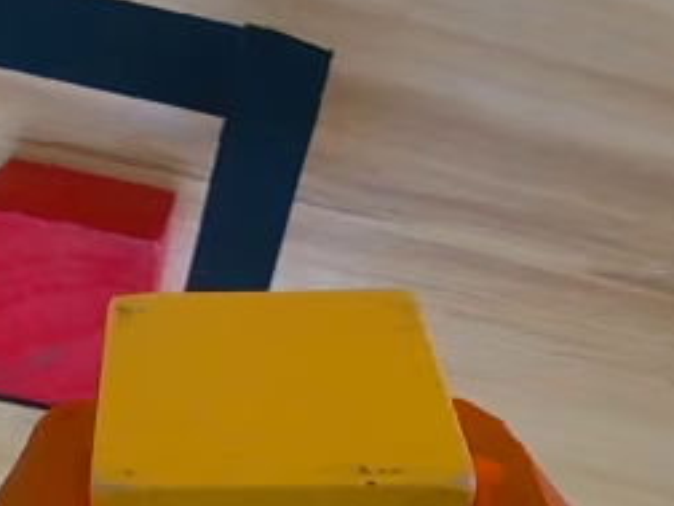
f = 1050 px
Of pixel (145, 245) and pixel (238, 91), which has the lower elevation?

Pixel (238, 91).

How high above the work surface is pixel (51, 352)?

~4.4 cm.

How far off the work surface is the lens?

~23.8 cm.

